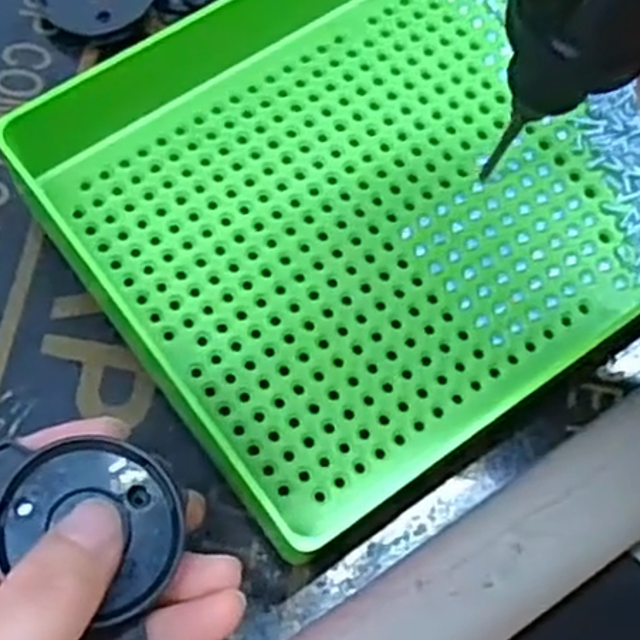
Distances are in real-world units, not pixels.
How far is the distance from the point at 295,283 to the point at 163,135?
0.216ft

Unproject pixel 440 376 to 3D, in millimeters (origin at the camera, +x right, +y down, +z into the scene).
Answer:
(34, 17, 269)

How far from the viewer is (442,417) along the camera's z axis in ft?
0.87

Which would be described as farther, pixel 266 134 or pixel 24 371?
pixel 266 134

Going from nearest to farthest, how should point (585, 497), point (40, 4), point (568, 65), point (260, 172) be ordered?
point (568, 65) < point (585, 497) < point (260, 172) < point (40, 4)

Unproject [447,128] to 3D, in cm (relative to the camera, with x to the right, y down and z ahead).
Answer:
(4.0, -6.0, 30.4)

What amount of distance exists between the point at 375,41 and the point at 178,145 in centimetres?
7.6

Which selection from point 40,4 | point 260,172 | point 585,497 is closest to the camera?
point 585,497

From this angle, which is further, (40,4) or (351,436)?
(40,4)

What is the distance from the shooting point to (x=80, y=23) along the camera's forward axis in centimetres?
32.0

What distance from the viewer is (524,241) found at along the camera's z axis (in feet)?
0.95

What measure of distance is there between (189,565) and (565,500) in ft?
0.35

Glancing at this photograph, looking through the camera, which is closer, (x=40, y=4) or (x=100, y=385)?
(x=100, y=385)

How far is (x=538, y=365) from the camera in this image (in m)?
0.27

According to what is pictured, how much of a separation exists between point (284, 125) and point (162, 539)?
146mm

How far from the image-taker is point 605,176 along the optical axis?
30.1 centimetres

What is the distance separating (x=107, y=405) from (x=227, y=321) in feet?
0.14

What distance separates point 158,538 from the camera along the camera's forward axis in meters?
0.21

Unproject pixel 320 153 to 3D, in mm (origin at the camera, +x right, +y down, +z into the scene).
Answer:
(0, -51, 296)

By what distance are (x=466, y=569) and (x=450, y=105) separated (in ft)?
0.48

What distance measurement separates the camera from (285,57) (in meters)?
0.31

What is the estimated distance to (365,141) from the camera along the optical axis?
0.30m

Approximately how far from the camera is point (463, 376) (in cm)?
27.0
